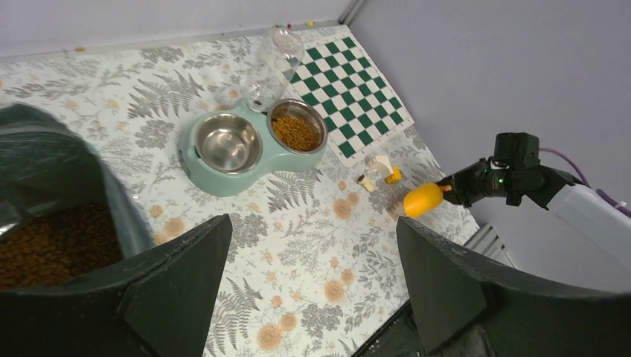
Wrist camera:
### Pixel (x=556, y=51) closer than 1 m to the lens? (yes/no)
yes

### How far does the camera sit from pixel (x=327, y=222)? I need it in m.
around 0.660 m

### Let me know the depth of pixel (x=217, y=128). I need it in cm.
around 58.9 cm

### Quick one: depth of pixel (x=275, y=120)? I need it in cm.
around 67.5 cm

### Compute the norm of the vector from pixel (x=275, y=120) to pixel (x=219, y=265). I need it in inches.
around 22.3 in

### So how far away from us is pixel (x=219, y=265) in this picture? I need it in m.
around 0.135 m

